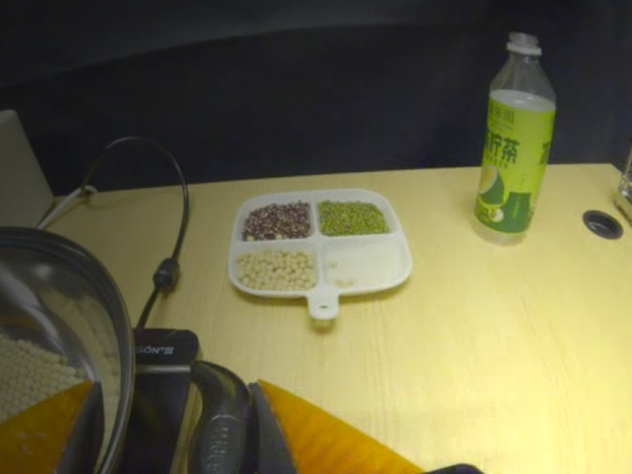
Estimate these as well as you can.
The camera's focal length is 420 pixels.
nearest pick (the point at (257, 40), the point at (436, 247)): The point at (436, 247).
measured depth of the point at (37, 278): 6.5 inches.
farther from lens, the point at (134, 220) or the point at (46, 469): The point at (134, 220).
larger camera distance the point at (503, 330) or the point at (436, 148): The point at (436, 148).
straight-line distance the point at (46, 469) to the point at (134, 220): 15.9 inches.
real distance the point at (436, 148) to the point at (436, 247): 11.8 inches.
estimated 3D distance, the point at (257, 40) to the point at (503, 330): 19.1 inches.
